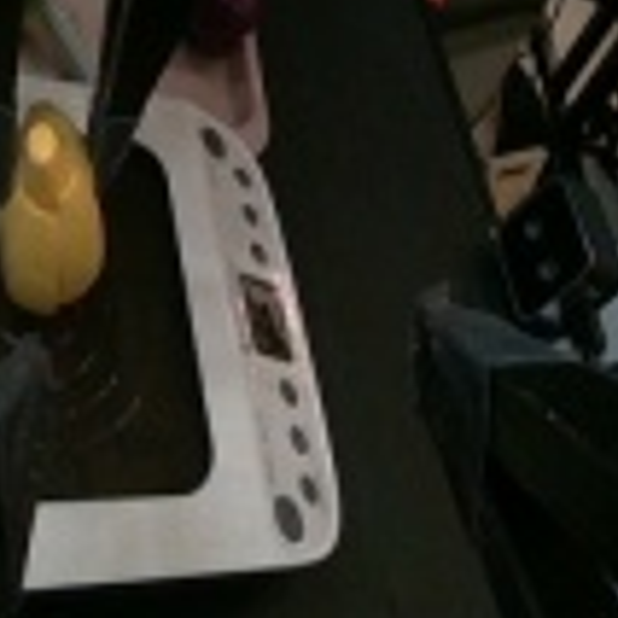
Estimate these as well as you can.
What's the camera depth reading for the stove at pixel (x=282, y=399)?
Around 33.2 centimeters
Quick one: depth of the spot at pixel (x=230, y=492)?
Around 30.4 centimeters
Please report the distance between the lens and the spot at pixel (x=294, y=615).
Around 32.2 centimeters
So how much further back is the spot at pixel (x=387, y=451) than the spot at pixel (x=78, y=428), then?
Around 8.1 centimeters
